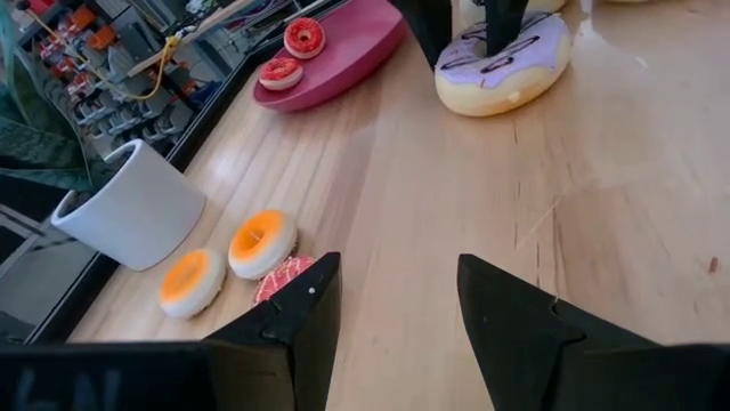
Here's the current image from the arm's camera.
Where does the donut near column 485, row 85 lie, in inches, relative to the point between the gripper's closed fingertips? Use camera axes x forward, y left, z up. (3.7, -2.2, 3.5)
